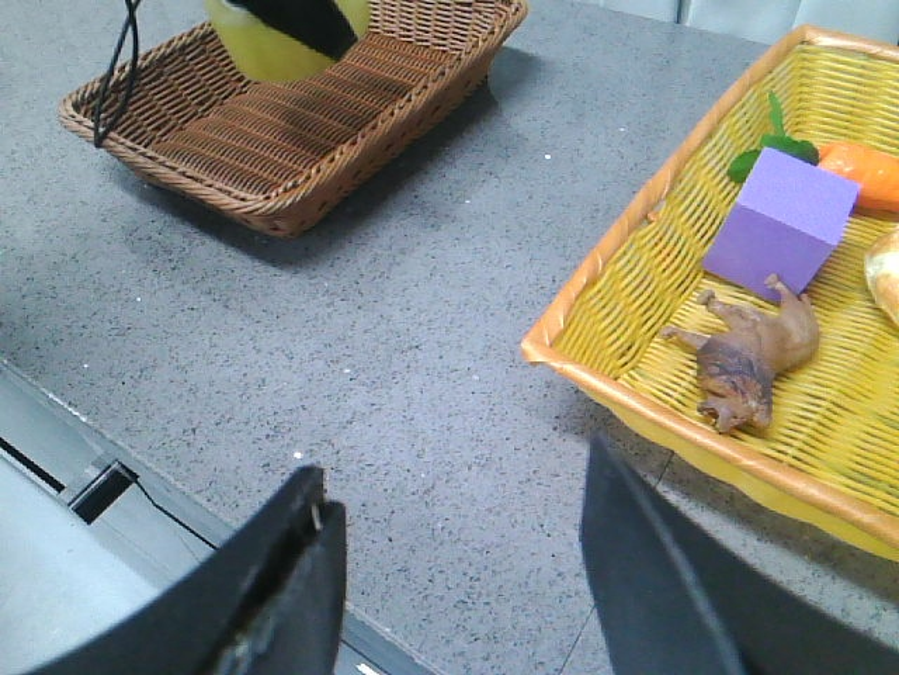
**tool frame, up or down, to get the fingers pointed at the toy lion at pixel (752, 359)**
down

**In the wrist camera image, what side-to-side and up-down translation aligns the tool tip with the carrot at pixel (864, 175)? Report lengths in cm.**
26.7 to the right, then 0.1 up

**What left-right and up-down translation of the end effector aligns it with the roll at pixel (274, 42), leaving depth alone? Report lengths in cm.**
12.0 to the left, then 8.2 up

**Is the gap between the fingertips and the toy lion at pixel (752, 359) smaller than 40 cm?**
yes

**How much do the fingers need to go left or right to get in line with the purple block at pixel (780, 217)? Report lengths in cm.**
18.5 to the right

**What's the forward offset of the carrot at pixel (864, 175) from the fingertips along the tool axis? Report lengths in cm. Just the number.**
36.2

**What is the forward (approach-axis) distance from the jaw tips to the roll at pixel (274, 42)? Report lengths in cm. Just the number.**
40.1

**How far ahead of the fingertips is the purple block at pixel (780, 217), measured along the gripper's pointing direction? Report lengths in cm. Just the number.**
29.4

